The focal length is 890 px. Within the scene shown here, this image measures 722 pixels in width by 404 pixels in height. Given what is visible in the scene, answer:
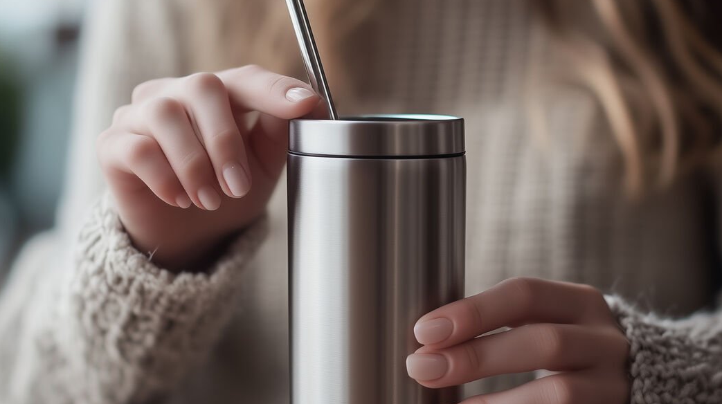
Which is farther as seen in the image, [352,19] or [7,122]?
[7,122]

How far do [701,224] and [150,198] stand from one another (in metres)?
0.64

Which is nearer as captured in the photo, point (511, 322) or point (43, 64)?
point (511, 322)

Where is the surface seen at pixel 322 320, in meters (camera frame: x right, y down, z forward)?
(-0.02, 0.05, 0.39)

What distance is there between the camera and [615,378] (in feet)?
1.44

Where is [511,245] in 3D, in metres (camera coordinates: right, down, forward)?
(0.14, 0.04, 0.85)

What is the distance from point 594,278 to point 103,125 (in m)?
0.49

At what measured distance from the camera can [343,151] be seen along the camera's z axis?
0.37 metres

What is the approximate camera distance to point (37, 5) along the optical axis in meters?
2.43

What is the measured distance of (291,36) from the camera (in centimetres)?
87

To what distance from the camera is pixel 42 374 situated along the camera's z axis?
71cm

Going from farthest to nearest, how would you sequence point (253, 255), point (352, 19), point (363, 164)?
1. point (352, 19)
2. point (253, 255)
3. point (363, 164)

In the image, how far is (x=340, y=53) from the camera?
0.87 m

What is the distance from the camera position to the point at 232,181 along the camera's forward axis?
16.5 inches

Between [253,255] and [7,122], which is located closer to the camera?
[253,255]

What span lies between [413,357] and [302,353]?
5cm

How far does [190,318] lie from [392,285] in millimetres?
198

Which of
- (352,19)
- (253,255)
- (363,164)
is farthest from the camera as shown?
(352,19)

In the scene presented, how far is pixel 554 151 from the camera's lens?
85cm

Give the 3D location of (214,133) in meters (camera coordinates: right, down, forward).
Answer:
(-0.07, -0.03, 0.42)

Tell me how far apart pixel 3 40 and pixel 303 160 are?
1920mm

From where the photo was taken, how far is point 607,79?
2.70ft

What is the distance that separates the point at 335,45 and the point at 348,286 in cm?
52
